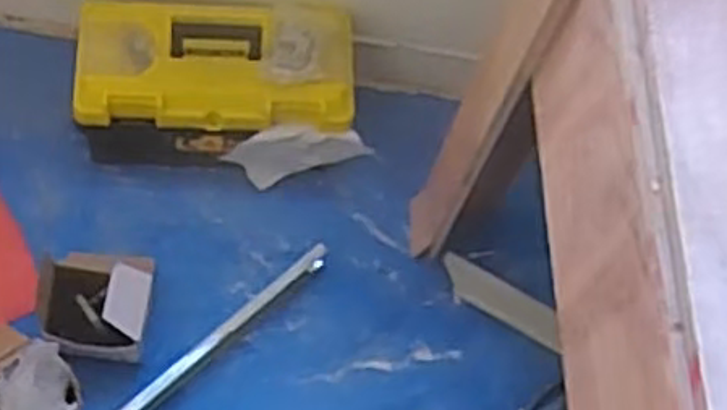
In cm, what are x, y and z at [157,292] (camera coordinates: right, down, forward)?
(-29.8, 12.6, 144.3)

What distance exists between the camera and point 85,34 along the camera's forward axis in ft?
4.637

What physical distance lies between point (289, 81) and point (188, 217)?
258 mm

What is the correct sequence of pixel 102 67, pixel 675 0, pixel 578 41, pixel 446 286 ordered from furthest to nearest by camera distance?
pixel 446 286 > pixel 102 67 > pixel 578 41 > pixel 675 0

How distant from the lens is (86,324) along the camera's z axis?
4.411ft

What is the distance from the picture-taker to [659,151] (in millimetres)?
845

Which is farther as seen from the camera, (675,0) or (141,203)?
(141,203)

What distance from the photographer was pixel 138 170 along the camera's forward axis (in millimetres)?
1508

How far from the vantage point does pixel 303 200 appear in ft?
5.046

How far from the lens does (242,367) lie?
4.685 ft

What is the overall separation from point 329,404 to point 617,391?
61.3cm

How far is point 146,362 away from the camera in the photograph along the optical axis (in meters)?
1.386

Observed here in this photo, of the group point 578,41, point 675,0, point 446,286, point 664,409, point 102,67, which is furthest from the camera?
point 446,286

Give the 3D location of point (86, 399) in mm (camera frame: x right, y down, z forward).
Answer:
(-372, 261, 1318)

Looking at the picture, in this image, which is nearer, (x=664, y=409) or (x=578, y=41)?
(x=664, y=409)

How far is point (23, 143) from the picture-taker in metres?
1.482

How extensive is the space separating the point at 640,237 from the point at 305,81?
675mm

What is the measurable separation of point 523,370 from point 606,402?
1.953 ft

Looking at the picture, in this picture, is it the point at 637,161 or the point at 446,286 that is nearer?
the point at 637,161

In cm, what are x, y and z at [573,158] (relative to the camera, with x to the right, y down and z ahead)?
(19.5, -4.2, 100.7)

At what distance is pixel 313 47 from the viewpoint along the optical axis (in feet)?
4.708

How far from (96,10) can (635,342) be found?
0.916 metres

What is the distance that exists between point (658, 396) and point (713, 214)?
14.4 cm
